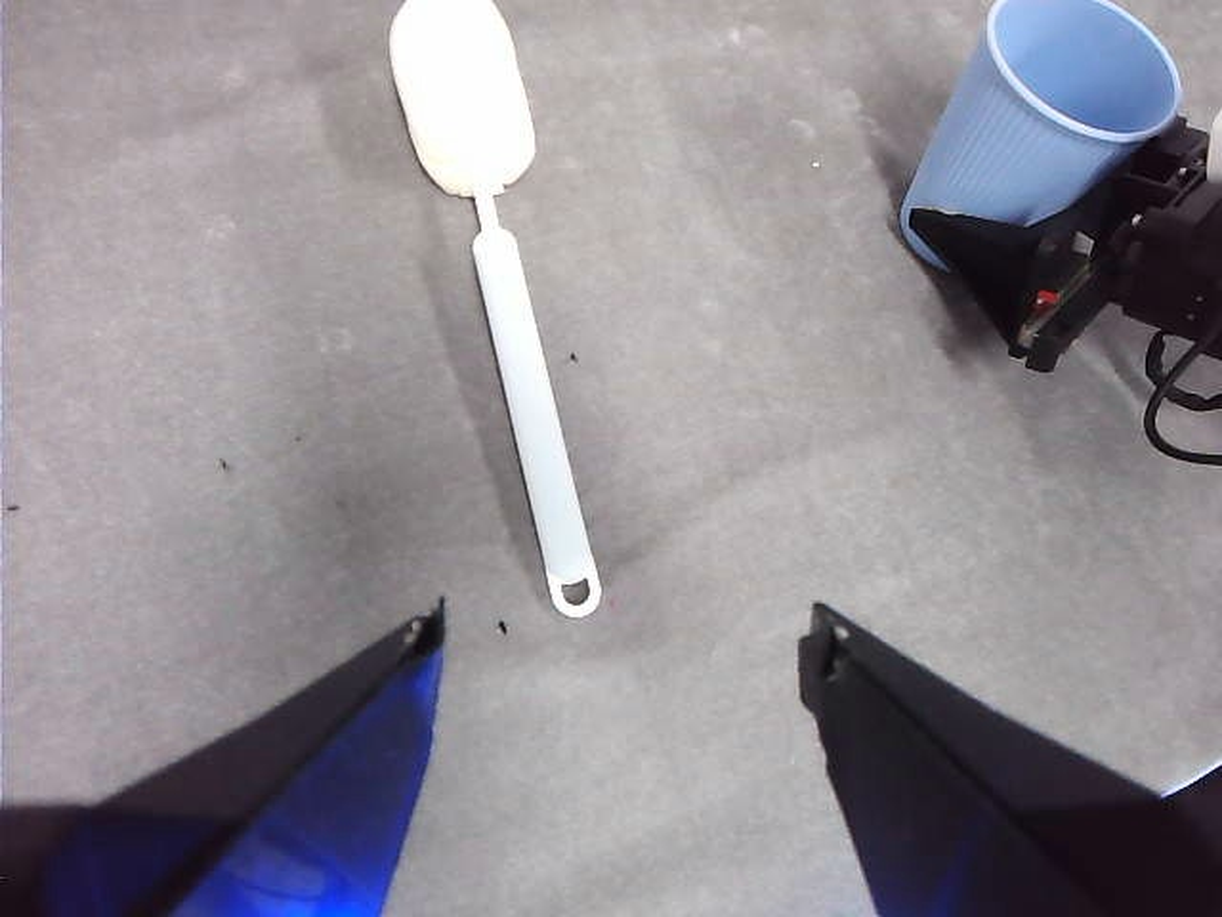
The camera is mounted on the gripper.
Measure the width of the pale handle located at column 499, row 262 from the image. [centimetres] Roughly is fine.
2 centimetres
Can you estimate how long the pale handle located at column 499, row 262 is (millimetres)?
168 millimetres
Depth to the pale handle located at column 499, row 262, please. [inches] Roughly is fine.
14 inches
